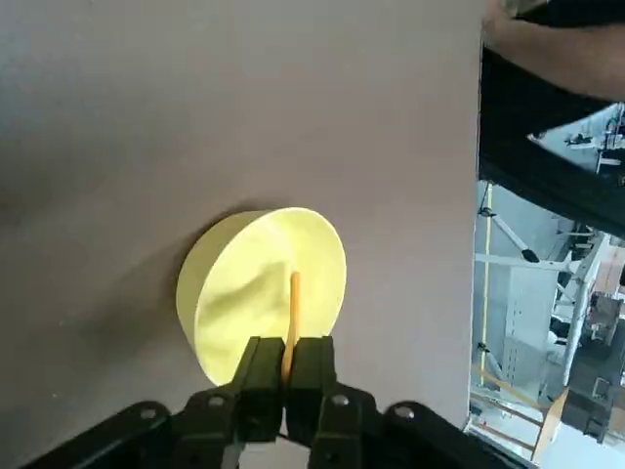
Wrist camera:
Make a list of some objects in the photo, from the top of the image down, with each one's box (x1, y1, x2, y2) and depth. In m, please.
- yellow bowl: [176, 208, 347, 385], 0.254 m
- wooden chair: [471, 368, 568, 462], 2.095 m

